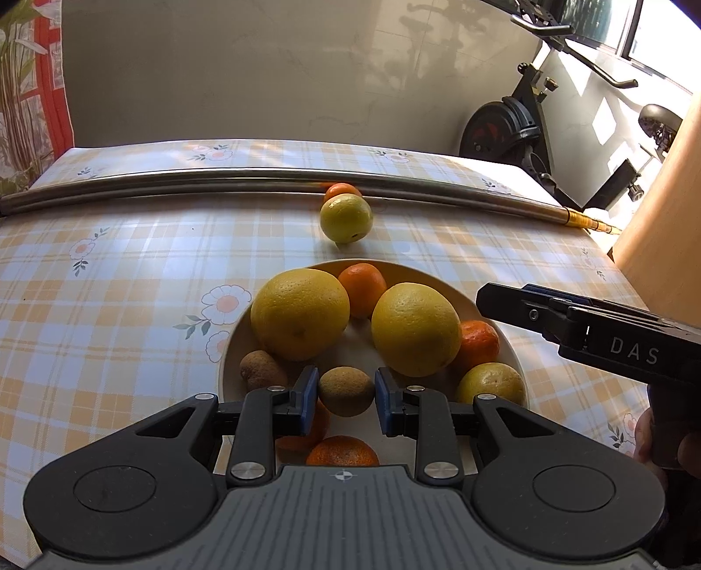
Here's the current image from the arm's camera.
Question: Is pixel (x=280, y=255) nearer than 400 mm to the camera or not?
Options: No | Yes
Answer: Yes

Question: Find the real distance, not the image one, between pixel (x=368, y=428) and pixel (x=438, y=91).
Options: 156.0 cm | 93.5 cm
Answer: 156.0 cm

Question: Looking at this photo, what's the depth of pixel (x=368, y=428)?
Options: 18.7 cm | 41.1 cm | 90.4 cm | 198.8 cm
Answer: 18.7 cm

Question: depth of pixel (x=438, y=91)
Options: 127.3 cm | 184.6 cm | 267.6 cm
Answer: 127.3 cm

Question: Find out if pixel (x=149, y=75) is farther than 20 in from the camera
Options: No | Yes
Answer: Yes

